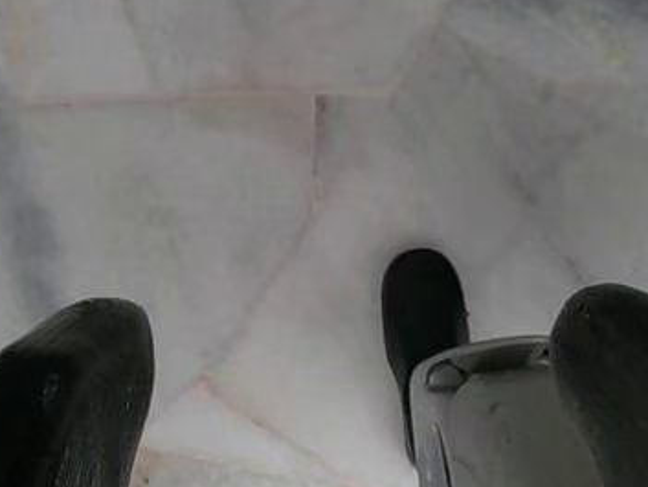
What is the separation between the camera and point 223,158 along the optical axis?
0.668 metres

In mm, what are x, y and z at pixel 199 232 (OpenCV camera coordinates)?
(-114, -10, 669)

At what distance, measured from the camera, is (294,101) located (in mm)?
664

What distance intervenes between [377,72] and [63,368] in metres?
0.614

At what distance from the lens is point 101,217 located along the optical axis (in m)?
0.675

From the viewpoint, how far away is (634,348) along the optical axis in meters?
0.084

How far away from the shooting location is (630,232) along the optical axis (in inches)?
25.50

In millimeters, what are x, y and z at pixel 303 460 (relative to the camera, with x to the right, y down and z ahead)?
(-19, 193, 660)

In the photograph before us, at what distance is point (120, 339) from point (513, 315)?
597mm

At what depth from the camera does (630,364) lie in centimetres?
8.3

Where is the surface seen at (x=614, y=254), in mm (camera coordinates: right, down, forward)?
(248, 9, 648)

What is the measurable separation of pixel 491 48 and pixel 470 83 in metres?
0.035

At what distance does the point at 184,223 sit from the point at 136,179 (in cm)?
6.0

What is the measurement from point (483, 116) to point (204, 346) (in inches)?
12.56

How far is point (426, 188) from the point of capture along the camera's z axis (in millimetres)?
657

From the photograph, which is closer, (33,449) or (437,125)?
(33,449)

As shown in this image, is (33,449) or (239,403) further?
(239,403)

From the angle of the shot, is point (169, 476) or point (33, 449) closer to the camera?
point (33, 449)

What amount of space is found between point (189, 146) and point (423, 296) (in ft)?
0.807

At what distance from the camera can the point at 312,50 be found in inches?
26.12

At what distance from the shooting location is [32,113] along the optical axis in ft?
2.234
